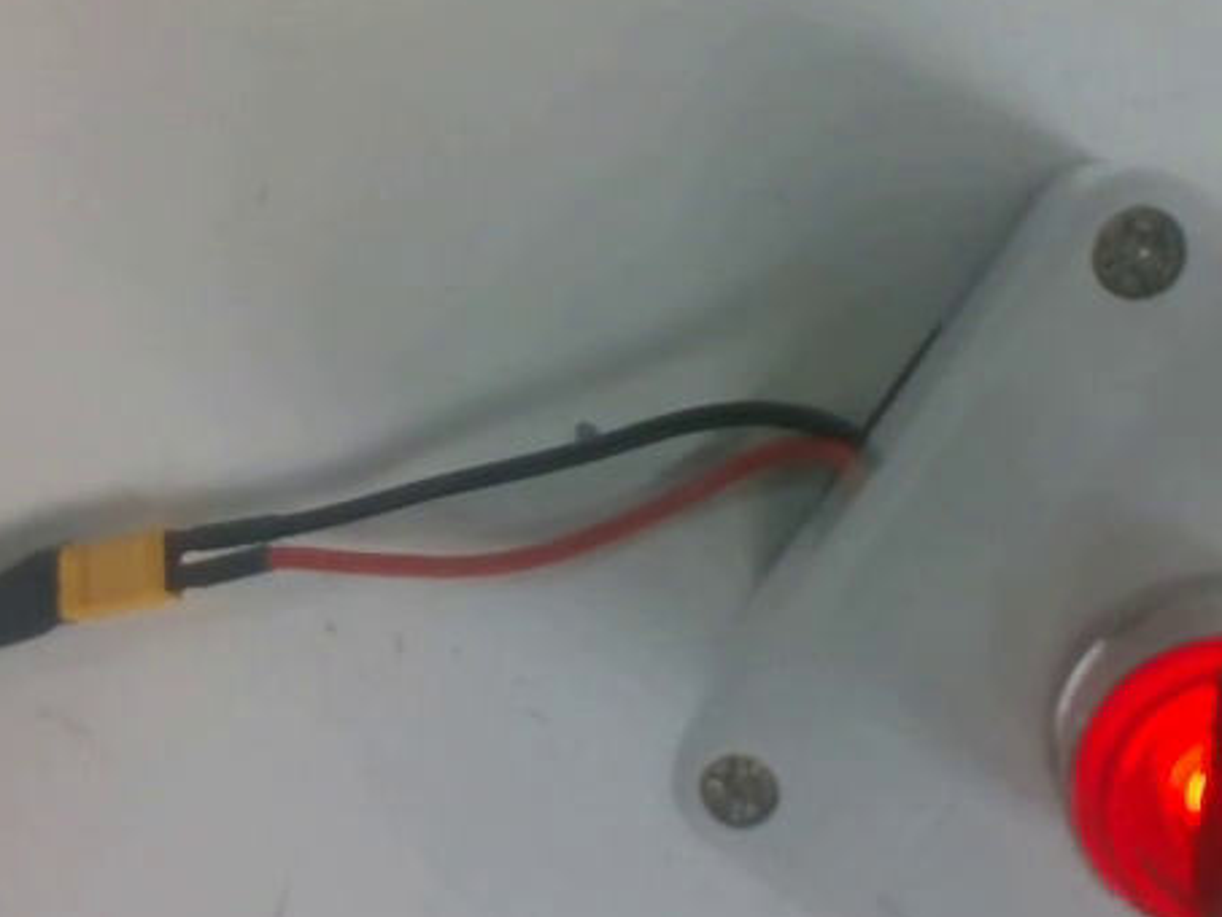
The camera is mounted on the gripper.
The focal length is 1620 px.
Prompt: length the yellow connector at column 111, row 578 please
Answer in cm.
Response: I make the yellow connector at column 111, row 578 about 1.5 cm.

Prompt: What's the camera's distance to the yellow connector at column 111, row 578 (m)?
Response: Depth: 0.217 m.

